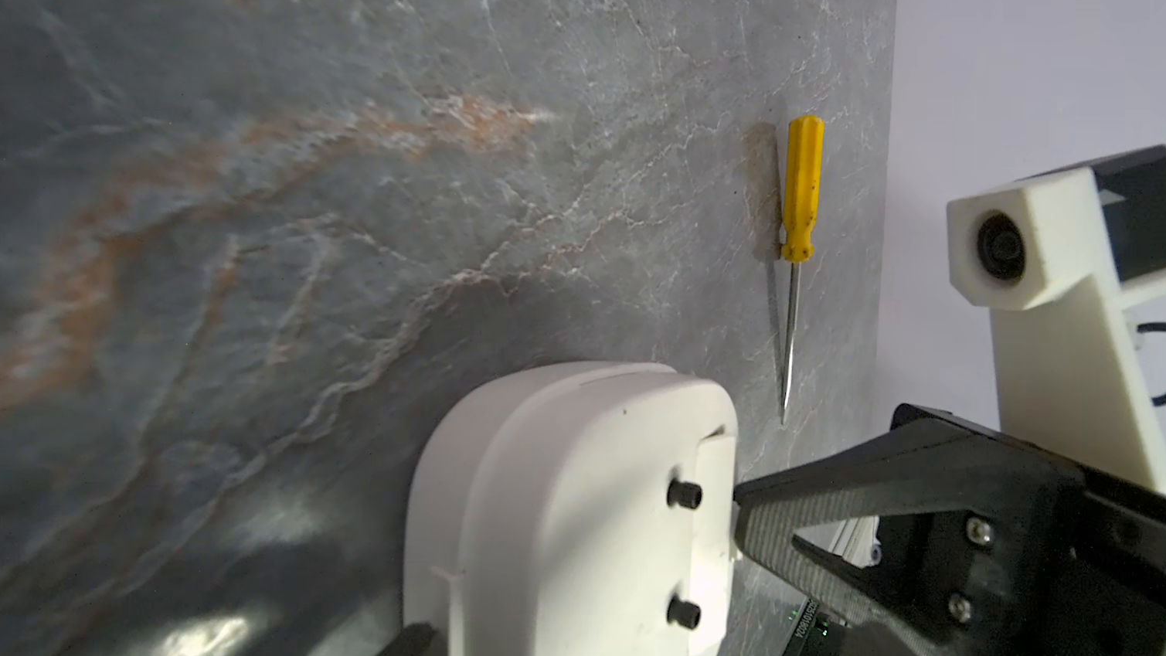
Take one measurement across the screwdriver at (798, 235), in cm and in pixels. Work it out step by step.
Real span ≈ 15.8 cm
Endpoints: (784, 422), (807, 116)
Span in pixels = sqrt((807 - 784)^2 + (422 - 116)^2) = 307 px
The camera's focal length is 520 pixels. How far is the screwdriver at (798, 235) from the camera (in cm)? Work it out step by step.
Depth = focal length * real span / span in pixels = 520 * 15.8 / 307 = 26.8 cm
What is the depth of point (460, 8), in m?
0.110
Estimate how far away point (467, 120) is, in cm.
11.4
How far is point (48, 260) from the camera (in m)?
0.065
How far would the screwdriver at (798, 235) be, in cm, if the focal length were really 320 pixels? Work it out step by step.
Depth = focal length * real span / span in pixels = 320 * 15.8 / 307 = 16.5 cm
